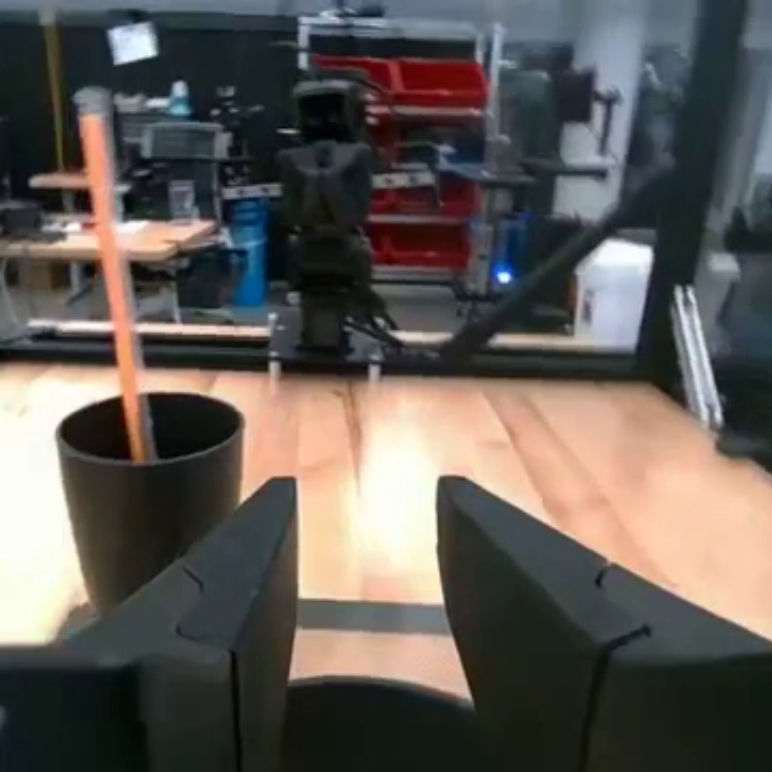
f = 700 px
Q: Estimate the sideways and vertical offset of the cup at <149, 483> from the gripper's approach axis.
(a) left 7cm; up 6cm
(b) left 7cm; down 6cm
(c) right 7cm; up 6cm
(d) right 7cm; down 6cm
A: (b) left 7cm; down 6cm
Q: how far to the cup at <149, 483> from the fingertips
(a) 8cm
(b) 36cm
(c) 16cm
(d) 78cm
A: (c) 16cm
